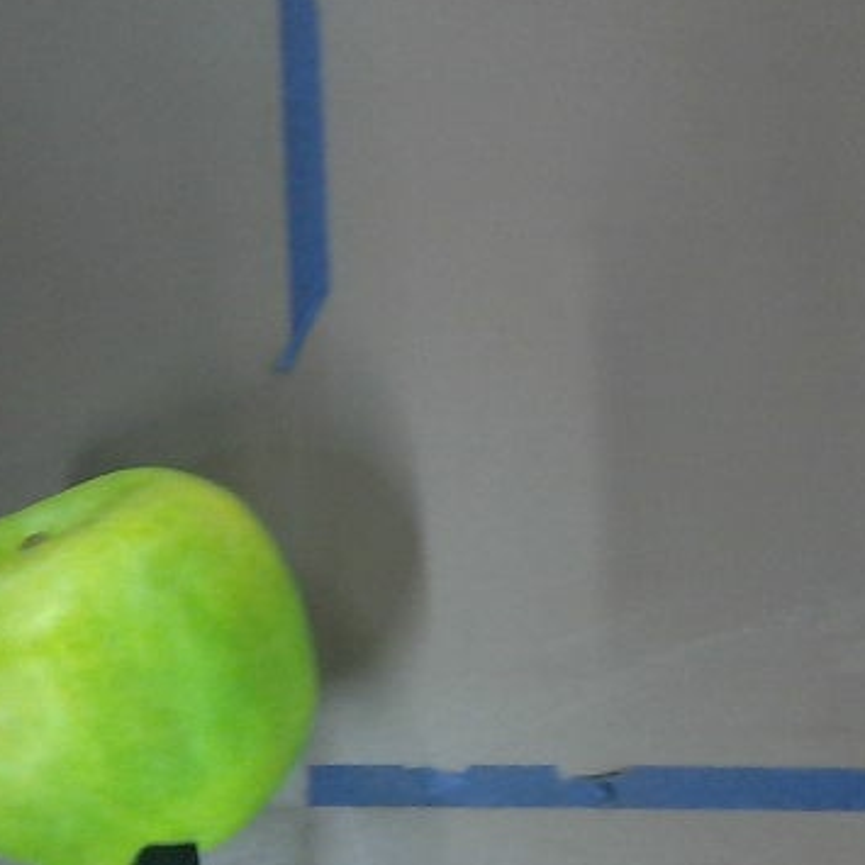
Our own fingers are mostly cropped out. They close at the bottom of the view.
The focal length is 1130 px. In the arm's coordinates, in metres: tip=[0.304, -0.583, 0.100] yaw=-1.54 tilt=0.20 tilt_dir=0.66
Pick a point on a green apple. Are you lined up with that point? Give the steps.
Green apple: pixel (96, 661)
Going straight down, the gripper lands at: (561, 724)
Error right in the image ≈ -0.079 m
Error up in the image ≈ 0.024 m
Image right, in the arm's axes = (cos(yaw), sin(yaw)) = (cos(-1.54), sin(-1.54)) = (0.031, -1.000)
Image up, in the arm's axes = (-sin(yaw), cos(yaw)) = (1.000, 0.031)
Move = error right × image right + error up × image up = -0.079 × (0.031, -1.000) + 0.024 × (1.000, 0.031) = (0.022, 0.080) m
Target = tip + move = (0.304, -0.583) + (0.022, 0.080) = (0.326, -0.503) m
Length of the move = √(0.022² + 0.080²) = 0.083 m
Lined up (within 0.02 m)? 0.083 ≥ 0.02, so no
